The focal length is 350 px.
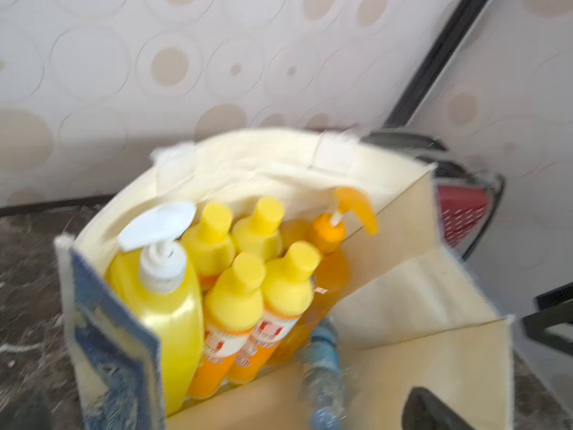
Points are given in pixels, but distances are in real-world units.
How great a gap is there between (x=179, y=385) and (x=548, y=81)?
0.708 meters

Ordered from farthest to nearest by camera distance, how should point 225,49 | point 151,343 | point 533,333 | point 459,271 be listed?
point 225,49, point 459,271, point 533,333, point 151,343

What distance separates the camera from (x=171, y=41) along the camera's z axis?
477 mm

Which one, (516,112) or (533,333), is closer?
(533,333)

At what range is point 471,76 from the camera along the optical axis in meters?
0.740

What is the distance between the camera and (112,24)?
0.419 meters

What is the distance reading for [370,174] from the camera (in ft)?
1.203

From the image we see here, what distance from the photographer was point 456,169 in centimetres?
60.1

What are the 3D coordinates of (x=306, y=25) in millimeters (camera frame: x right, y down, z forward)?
(28, -287, 579)

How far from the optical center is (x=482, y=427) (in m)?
0.293

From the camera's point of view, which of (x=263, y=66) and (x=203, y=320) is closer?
(x=203, y=320)

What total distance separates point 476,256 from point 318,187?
55.7cm

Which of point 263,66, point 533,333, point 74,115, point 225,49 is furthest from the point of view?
point 263,66

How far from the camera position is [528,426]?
58.7 centimetres

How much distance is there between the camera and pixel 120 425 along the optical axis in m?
0.275

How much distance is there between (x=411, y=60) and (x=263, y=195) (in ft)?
1.844

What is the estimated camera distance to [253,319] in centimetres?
30.1

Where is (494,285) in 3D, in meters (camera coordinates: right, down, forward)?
(0.394, 0.127, 0.772)

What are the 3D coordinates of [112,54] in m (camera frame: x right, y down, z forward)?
(-0.238, -0.206, 0.443)

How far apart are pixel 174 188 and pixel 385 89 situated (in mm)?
632

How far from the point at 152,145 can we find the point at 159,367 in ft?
1.579

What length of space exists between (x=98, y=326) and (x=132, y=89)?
37.7 cm

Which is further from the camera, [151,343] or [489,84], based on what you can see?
[489,84]
